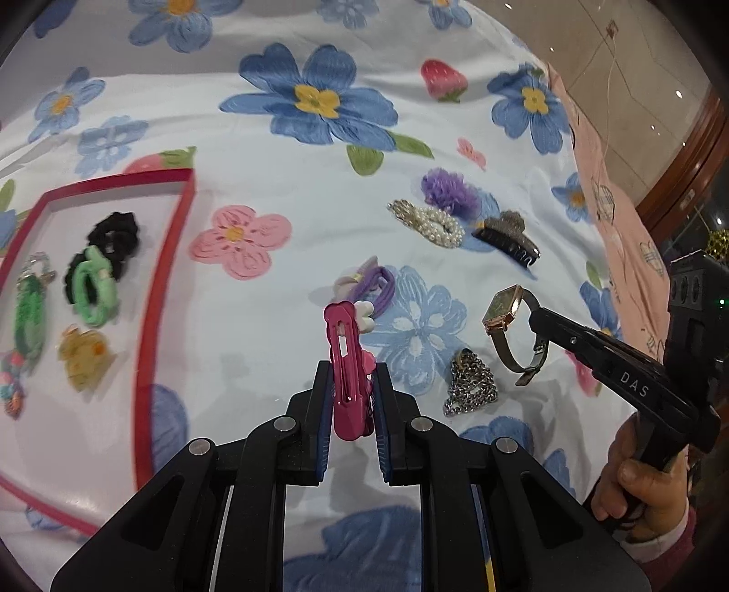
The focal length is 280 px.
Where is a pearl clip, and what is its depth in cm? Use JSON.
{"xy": [431, 223], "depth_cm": 28.5}
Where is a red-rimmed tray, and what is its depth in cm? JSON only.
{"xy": [157, 292], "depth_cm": 15.4}
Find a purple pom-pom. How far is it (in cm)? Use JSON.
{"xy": [449, 189], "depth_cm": 31.3}
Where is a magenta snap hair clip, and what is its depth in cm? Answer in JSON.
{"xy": [345, 364], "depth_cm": 11.6}
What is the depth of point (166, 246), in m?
0.166
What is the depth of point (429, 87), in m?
0.421
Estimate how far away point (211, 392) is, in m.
0.147
